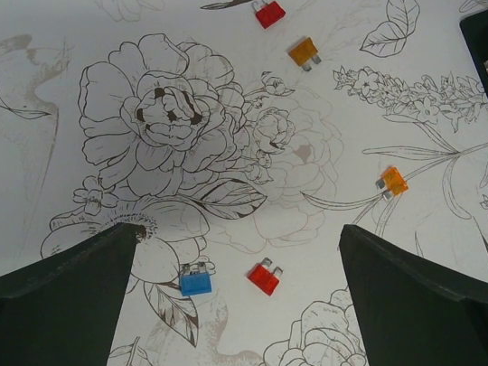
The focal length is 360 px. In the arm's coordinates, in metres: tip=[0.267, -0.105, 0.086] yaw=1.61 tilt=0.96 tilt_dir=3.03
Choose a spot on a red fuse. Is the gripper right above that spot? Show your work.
Red fuse: at (261, 276)
Spot straight below the gripper: (205, 225)
Gap right in the picture ≈ 0.037 m
Gap up in the picture ≈ -0.034 m
Picture right, in the arm's axes = (cos(yaw), sin(yaw)) = (cos(1.61), sin(1.61)) = (-0.039, 0.999)
Picture up, in the arm's axes = (-sin(yaw), cos(yaw)) = (-0.999, -0.039)
Move = gap right × picture right + gap up × picture up = 0.037 × (-0.039, 0.999) + (-0.034) × (-0.999, -0.039) = (0.033, 0.038) m
Target = tip + move = (0.267, -0.105) + (0.033, 0.038) = (0.300, -0.067) m
Distance to move = √(0.033² + 0.038²) = 0.050 m
Lined up (within 0.02 m)? 0.050 ≥ 0.02, so no
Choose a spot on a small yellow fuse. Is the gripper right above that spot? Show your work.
Small yellow fuse: at (305, 51)
Spot straight below the gripper: (205, 225)
Gap right in the picture ≈ 0.070 m
Gap up in the picture ≈ 0.120 m
Picture right, in the arm's axes = (cos(yaw), sin(yaw)) = (cos(1.61), sin(1.61)) = (-0.039, 0.999)
Picture up, in the arm's axes = (-sin(yaw), cos(yaw)) = (-0.999, -0.039)
Move = gap right × picture right + gap up × picture up = 0.070 × (-0.039, 0.999) + 0.120 × (-0.999, -0.039) = (-0.123, 0.065) m
Target = tip + move = (0.267, -0.105) + (-0.123, 0.065) = (0.144, -0.040) m
Distance to move = √((-0.123)² + 0.065²) = 0.139 m
Lined up (within 0.02 m)? 0.139 ≥ 0.02, so no
